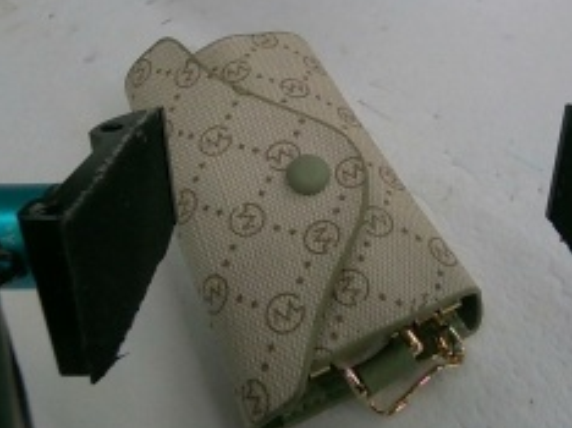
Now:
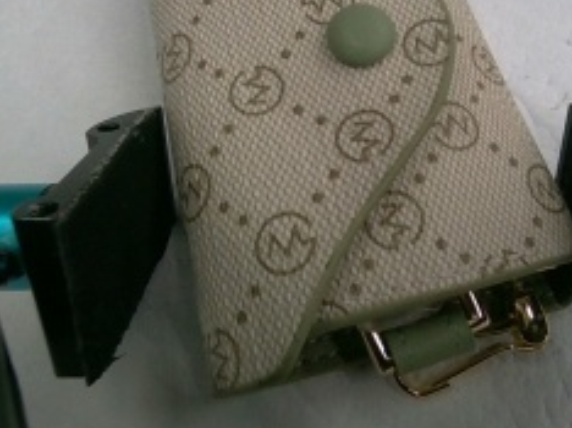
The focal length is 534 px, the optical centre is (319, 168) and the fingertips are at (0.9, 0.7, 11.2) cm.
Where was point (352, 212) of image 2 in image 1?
[323, 286]
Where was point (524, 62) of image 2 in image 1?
[417, 170]
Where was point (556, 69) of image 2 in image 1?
[440, 172]
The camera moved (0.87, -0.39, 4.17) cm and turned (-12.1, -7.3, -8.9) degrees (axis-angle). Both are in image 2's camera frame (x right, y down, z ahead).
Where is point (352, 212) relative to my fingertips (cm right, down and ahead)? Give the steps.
Match in image 1: (323, 286)
Lens distortion: small
Corrected for the turn = (323, 286) rotated by (12.1, 7.3, 8.9) degrees = (381, 177)
Shift in y = 177 - 212 = -35 px
Pixels from centre = 177 - 168 = 9 px
Depth = (focal length * move down - pixels from centre * move ahead) / shift = (534 * (-0.39) - 9 * 4.17) / (-35) = (-208.26 - 37.53) / (-35) = -245.79 / (-35) = 7.0 cm
Right of the camera = (x - centre x) * depth / focal length = (352 - 319) * 7.0 / 534 = 0.4 cm
Down from the camera = (y - centre y) * depth / focal length = (212 - 168) * 7.0 / 534 = 0.6 cm
Offset = (right, down, depth) - fingertips = (0.4, 0.6, 7.0) - (0.9, 0.7, 11.2) = (-0.5, -0.1, -4.2) cm
Would closing now pinch that exact spot? maybe
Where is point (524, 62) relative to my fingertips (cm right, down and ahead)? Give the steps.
Match in image 1: (417, 170)
Lens distortion: small
Corrected for the turn = (417, 170) rotated by (12.1, 7.3, 8.9) degrees = (499, 76)
Shift in x = 499 - 524 = -25 px
Pixels from centre = 499 - 319 = 180 px
Depth = (focal length * move right - pixels from centre * move ahead) / shift = (534 * 0.87 - 180 * 4.17) / (-25) = (464.58 - 750.6) / (-25) = -286.02 / (-25) = 11.4 cm
Right of the camera = (x - centre x) * depth / focal length = (524 - 319) * 11.4 / 534 = 4.4 cm
Down from the camera = (y - centre y) * depth / focal length = (62 - 168) * 11.4 / 534 = -2.3 cm
Offset = (right, down, depth) - fingertips = (4.4, -2.3, 11.4) - (0.9, 0.7, 11.2) = (3.5, -3.0, 0.2) cm
Would closing now pinch that exact spot? no
